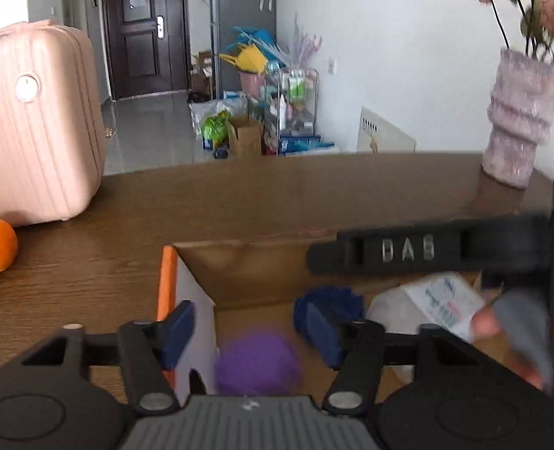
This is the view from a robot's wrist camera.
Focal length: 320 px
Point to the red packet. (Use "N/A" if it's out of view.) N/A
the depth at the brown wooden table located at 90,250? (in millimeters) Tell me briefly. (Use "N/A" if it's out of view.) Approximately 305 millimetres.
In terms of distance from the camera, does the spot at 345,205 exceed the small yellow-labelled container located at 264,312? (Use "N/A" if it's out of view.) N/A
